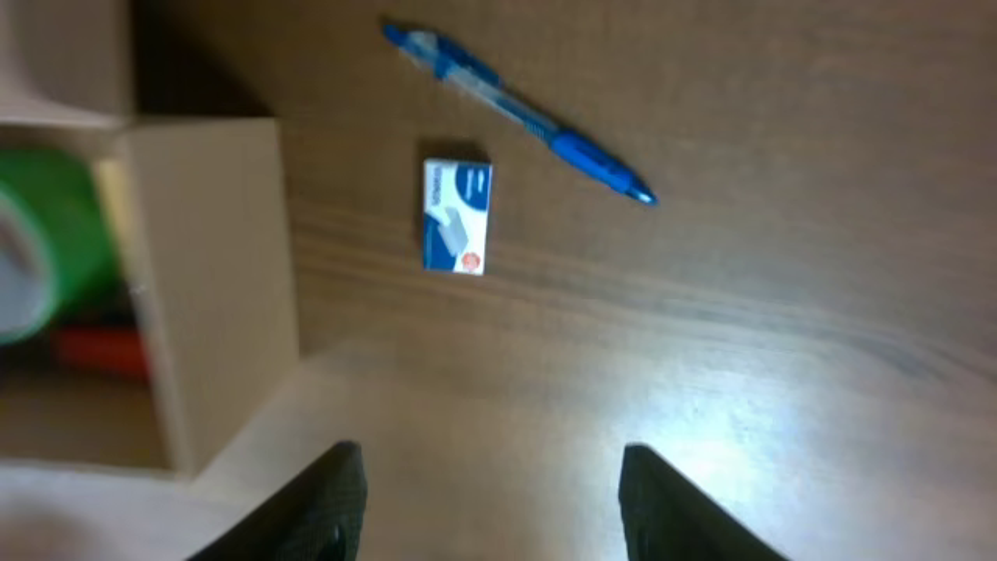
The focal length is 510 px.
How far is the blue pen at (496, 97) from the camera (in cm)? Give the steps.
Actual size ≈ 13.5 cm
Edges: (403, 30), (645, 203)
Size in the image = sqrt((645 - 403)^2 + (203 - 30)^2) = 297 px
Depth = focal length * actual size / size in the image = 510 * 13.5 / 297 = 23.2 cm
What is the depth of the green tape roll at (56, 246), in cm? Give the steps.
Actual size ≈ 7.7 cm
Edges: (59, 151), (59, 315)
Size in the image = 315 - 151 = 164 px
Depth = focal length * actual size / size in the image = 510 * 7.7 / 164 = 23.9 cm
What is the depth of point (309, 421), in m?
0.304
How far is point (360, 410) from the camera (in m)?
0.297
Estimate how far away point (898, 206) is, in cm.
23.4
